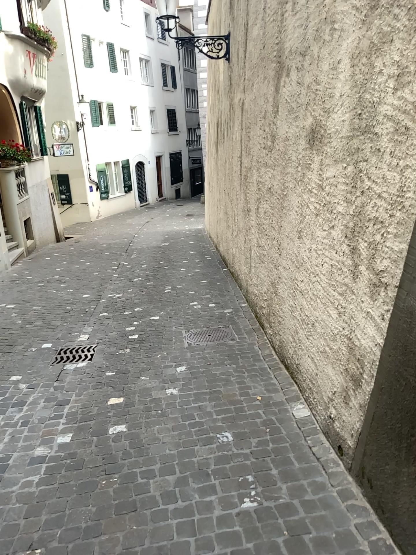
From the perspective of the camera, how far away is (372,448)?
6.28 feet

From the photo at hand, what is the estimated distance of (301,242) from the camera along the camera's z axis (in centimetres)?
294

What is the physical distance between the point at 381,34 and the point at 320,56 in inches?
30.8

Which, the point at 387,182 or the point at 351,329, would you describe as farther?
the point at 351,329

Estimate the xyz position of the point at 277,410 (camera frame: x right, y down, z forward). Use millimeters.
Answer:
(452, 890, 2969)

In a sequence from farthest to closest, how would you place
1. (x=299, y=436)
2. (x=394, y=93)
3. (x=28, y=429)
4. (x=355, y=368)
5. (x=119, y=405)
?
(x=119, y=405) > (x=28, y=429) > (x=299, y=436) > (x=355, y=368) > (x=394, y=93)

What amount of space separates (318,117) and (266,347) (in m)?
2.26

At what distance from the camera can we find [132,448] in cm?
265

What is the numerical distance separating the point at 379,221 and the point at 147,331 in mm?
3435

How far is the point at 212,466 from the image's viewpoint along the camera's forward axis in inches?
95.0

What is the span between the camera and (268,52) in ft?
12.7

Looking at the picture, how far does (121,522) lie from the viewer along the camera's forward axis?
207 cm

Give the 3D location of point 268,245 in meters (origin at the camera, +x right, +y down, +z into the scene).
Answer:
(0.54, -0.23, 4.01)

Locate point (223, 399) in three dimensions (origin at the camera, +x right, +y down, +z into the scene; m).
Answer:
(0.11, 0.89, 3.20)

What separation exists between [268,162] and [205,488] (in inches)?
103

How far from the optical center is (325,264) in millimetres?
2480

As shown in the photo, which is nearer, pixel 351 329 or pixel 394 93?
pixel 394 93

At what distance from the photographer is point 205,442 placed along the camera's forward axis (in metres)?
2.65

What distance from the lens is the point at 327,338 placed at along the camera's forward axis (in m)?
2.47

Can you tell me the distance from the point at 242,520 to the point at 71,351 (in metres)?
2.88

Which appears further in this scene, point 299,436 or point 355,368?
point 299,436

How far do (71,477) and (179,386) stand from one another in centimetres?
119

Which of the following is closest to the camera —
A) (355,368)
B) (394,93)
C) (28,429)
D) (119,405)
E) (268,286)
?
(394,93)
